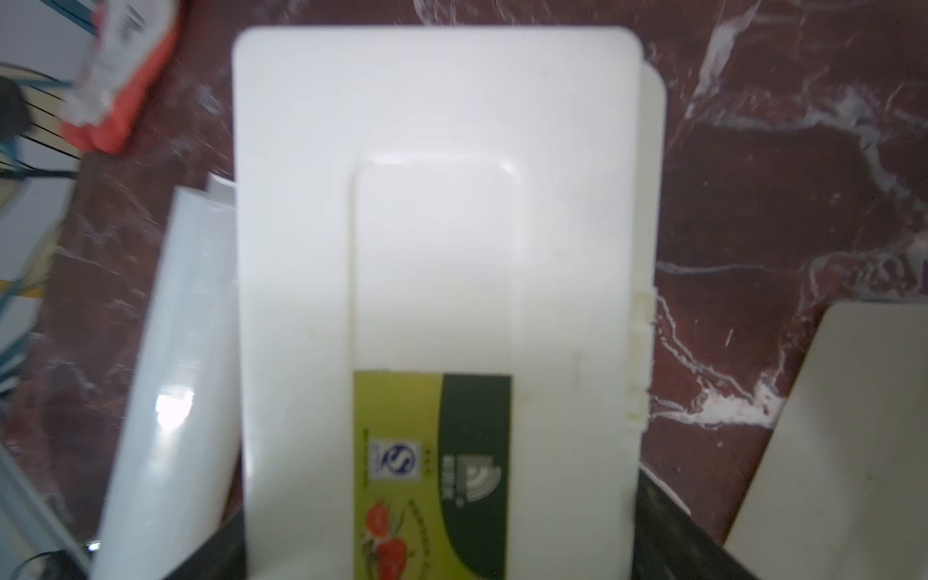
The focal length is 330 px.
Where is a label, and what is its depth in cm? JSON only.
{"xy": [430, 421], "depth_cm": 6.4}
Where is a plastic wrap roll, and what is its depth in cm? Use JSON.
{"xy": [181, 429], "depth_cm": 20.7}
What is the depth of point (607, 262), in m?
0.062
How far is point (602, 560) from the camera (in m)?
0.065
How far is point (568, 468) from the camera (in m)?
0.064
